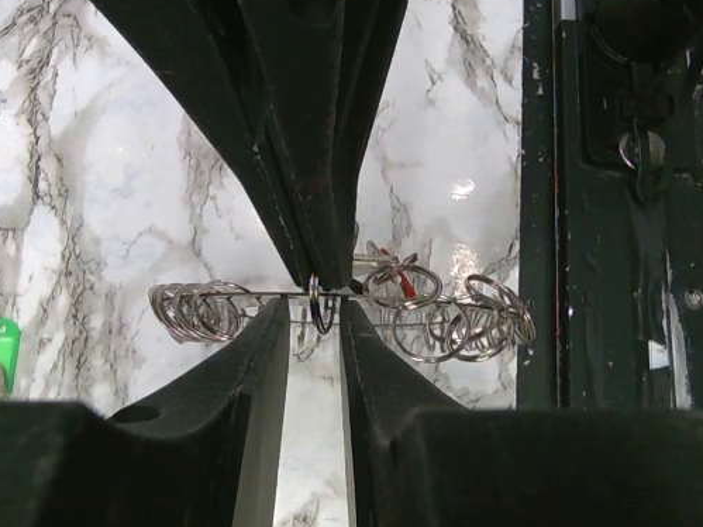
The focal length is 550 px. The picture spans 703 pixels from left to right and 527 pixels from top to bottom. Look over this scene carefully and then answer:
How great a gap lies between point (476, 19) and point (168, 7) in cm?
34.6

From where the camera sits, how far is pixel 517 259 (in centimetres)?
33.9

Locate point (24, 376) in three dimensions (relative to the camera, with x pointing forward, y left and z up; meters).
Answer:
(0.310, 0.187, -0.065)

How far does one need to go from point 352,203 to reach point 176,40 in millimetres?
66

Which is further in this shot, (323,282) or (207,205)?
(207,205)

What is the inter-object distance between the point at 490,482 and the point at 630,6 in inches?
14.91

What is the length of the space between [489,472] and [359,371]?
6.4cm

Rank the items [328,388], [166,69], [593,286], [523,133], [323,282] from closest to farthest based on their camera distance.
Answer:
[166,69] → [323,282] → [328,388] → [593,286] → [523,133]

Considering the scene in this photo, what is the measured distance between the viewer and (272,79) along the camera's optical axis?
95mm

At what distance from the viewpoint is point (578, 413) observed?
3.5 cm

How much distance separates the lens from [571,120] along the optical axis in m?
0.364

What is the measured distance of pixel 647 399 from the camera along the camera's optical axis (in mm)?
321

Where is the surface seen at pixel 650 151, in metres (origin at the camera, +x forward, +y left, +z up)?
(0.349, -0.189, 0.071)

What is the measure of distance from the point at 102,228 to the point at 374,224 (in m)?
0.167

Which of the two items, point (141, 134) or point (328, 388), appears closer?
point (328, 388)

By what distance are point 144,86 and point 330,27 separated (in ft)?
1.024

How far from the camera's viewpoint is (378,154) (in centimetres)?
35.3

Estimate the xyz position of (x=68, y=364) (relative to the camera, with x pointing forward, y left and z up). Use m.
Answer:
(0.313, 0.163, -0.058)

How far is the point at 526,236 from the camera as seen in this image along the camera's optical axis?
34.7 centimetres

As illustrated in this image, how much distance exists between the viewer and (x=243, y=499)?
73mm

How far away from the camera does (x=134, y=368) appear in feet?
1.031

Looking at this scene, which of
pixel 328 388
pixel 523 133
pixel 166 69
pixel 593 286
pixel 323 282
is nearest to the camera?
pixel 166 69

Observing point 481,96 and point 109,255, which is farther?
point 481,96
